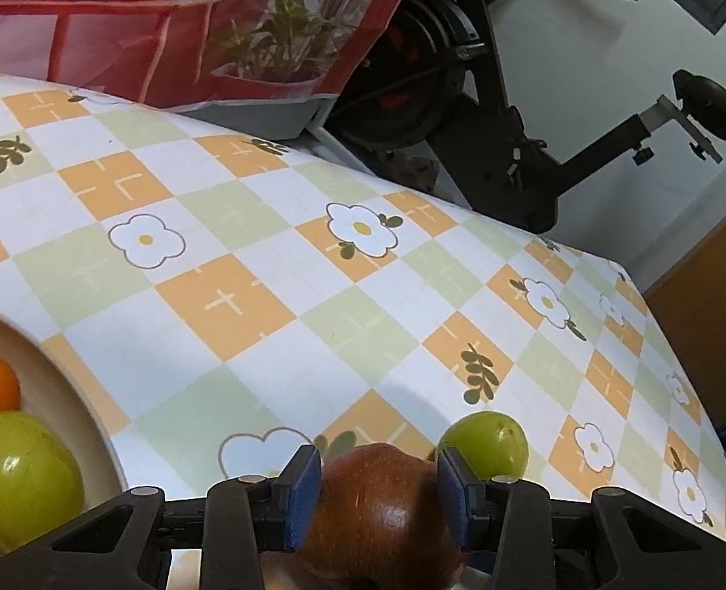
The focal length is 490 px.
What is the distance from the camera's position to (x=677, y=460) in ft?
1.16

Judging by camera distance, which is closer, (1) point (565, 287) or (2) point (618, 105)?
(1) point (565, 287)

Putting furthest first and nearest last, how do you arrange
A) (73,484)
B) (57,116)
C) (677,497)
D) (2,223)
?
(677,497), (57,116), (2,223), (73,484)

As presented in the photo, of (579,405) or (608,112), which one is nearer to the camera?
(579,405)

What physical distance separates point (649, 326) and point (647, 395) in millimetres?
144

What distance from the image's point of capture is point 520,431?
0.22m

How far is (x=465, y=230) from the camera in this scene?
426mm

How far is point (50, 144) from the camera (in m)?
0.26

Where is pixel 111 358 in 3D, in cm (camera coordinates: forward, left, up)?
(19.3, 11.0, -2.5)

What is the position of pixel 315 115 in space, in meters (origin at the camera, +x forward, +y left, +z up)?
(1.242, 0.128, 0.479)

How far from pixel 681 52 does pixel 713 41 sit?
4.37 inches

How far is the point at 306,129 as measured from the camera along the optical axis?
49.89 inches

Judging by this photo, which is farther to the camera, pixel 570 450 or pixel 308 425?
pixel 570 450

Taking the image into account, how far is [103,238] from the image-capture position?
0.23 m

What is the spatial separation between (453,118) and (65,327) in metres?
1.20

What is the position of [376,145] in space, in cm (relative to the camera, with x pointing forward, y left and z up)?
(133.9, -3.7, 42.2)

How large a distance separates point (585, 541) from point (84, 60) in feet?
2.70

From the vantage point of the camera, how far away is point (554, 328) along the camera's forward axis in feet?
1.27

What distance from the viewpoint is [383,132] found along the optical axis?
130.8cm

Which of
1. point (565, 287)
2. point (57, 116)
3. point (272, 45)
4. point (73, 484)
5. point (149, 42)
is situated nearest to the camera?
point (73, 484)

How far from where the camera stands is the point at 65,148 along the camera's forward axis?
0.858 feet

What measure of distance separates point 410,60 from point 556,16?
0.47 meters

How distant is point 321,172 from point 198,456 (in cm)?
25.3
